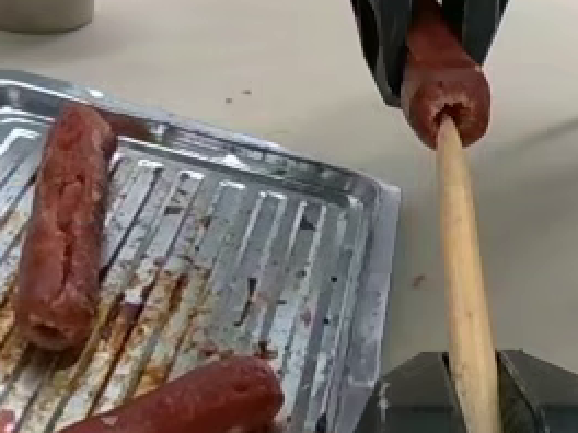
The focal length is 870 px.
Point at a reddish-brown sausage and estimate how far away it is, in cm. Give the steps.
Position in the image: (62, 259)
Endpoints: (30, 223), (101, 231)
Apparent size = √((101 − 30)² + (231 − 223)²) = 71 px
Real size ≈ 1.7 cm
Distance = focal length × real size / apparent size = 870 × 1.7 / 71 = 20.8 cm
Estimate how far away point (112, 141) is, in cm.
26.1
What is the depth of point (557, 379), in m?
0.09
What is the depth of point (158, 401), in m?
0.17
